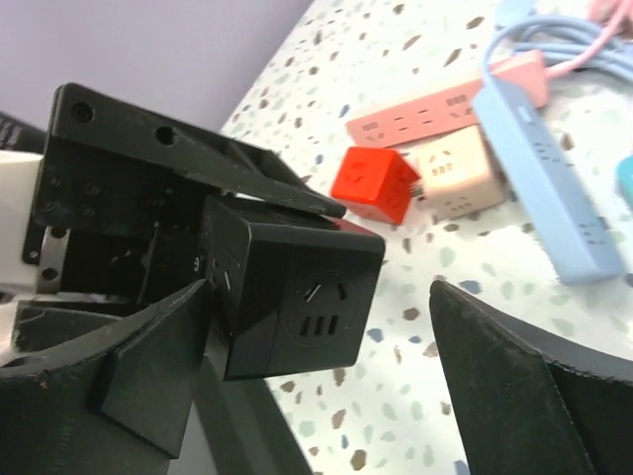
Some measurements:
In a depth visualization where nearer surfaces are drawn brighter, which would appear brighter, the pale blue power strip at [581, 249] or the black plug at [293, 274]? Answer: the black plug
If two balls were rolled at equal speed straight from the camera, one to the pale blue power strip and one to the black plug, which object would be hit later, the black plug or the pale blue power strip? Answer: the pale blue power strip
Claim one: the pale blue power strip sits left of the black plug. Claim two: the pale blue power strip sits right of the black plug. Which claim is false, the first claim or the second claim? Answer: the first claim
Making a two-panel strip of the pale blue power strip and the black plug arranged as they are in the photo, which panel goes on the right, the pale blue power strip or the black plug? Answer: the pale blue power strip
